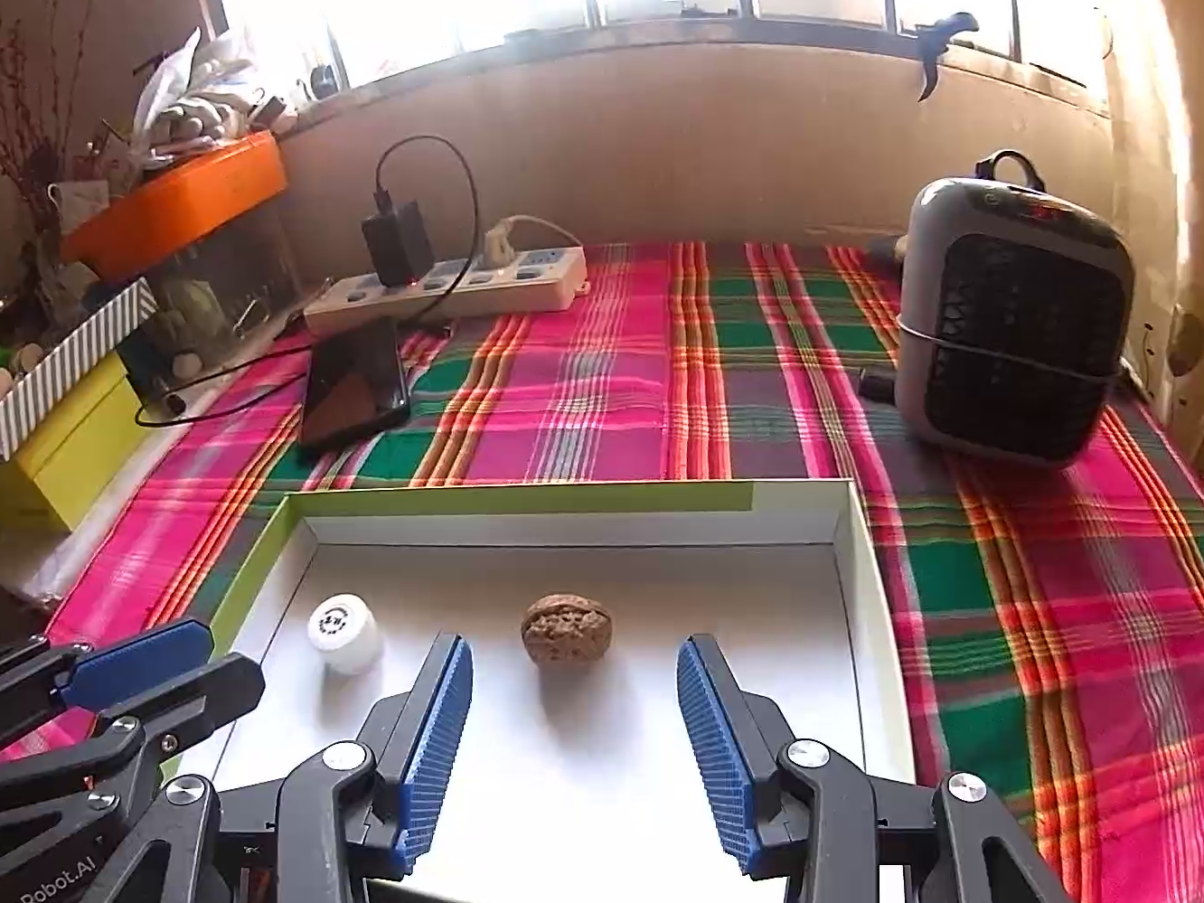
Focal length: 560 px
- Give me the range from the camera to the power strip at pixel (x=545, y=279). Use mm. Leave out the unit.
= 383
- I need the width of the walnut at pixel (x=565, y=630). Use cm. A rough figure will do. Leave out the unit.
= 3
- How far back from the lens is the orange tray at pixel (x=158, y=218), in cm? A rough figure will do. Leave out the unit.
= 35
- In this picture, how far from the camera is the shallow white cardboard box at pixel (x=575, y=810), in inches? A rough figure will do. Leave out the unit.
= 6
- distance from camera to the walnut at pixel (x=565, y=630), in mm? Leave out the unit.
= 176
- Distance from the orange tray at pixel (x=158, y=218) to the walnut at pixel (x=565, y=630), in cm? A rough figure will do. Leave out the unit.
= 52
